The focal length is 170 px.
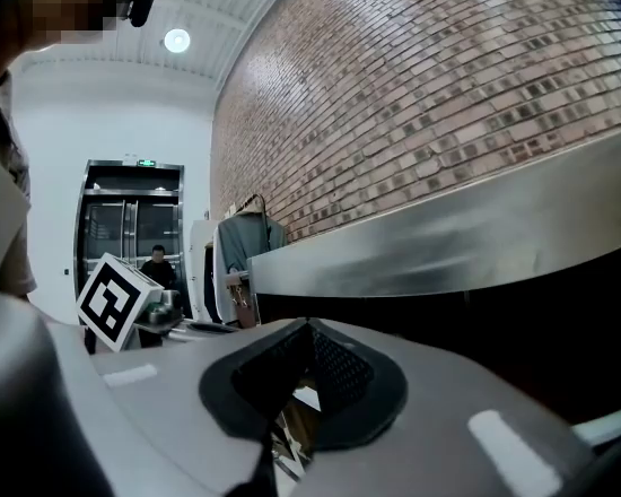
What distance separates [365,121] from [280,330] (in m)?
0.89

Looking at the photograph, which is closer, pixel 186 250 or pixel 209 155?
pixel 186 250

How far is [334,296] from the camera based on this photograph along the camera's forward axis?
203 millimetres

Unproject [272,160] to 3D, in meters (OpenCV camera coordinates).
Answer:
(-0.301, -0.690, 1.234)

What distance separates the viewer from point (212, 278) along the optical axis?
53.15 inches

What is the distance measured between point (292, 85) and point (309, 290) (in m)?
1.52

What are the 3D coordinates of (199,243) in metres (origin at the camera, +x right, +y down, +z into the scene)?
(-1.465, -0.050, 2.026)

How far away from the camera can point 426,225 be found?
0.412 ft

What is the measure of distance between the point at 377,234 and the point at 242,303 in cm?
44.6

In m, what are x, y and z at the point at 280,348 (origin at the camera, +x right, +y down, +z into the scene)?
(-0.016, 0.053, 0.083)

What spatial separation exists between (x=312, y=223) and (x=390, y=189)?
47.0 cm

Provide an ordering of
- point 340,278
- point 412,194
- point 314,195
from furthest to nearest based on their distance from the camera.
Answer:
point 314,195
point 412,194
point 340,278

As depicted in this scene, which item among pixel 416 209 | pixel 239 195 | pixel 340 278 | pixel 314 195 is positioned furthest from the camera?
pixel 239 195

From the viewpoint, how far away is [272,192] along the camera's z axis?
1.25 meters

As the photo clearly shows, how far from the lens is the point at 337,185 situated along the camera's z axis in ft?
2.67

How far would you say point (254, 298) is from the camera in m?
0.37

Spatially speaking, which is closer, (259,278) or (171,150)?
(259,278)

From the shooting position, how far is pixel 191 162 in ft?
9.22

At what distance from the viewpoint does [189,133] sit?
2.77 m

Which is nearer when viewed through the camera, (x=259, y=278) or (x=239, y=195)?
(x=259, y=278)

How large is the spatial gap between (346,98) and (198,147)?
12.069 ft

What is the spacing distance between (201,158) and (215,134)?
1.910 feet

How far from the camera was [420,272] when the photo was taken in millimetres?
131
